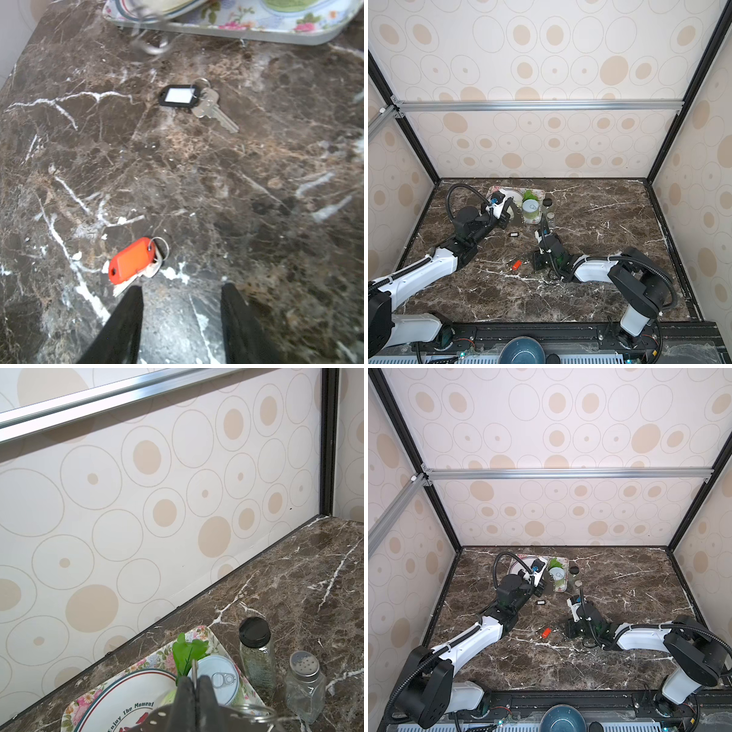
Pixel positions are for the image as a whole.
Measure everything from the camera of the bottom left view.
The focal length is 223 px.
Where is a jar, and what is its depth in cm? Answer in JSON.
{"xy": [255, 653], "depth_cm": 30.4}
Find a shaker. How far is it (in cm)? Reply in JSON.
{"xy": [305, 683], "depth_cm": 26.2}
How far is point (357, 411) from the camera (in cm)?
58.8
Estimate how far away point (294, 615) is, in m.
0.440
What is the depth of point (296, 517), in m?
0.729
